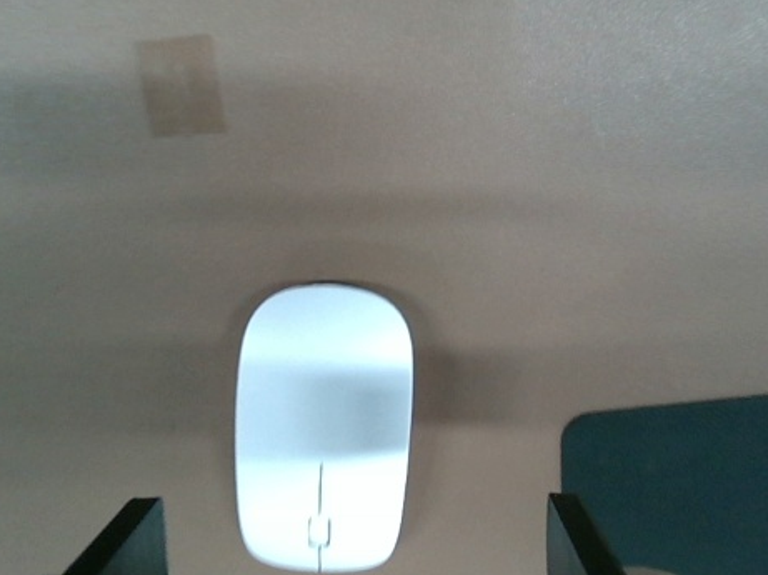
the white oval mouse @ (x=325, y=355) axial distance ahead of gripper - 0.054 m.
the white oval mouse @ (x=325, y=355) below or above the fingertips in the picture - Above.
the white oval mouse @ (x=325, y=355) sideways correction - Left: 0.015 m.
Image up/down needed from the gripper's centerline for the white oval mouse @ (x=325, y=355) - Up.
